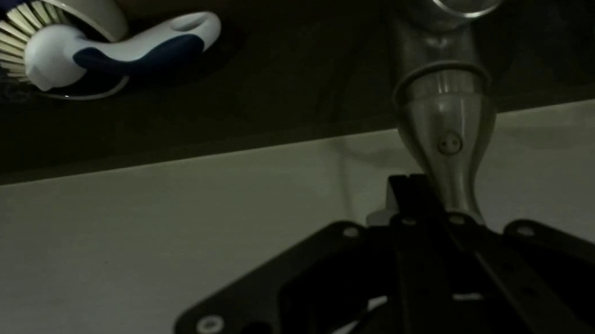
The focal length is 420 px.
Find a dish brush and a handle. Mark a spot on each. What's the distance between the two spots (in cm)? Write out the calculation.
Dish brush: at (46, 54), depth ≈ 29.9 cm
Handle: at (178, 40), depth ≈ 30.6 cm
Difference across the image ≈ 9.2 cm
Depth difference = 30.6 − 29.9 = 0.7 cm
Total distance = √(difference across the image² + depth difference²) = √(9.2² + 0.7²) = 9.2 cm
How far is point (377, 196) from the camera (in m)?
0.313
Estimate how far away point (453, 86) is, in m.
0.196
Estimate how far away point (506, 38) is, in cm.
31.6
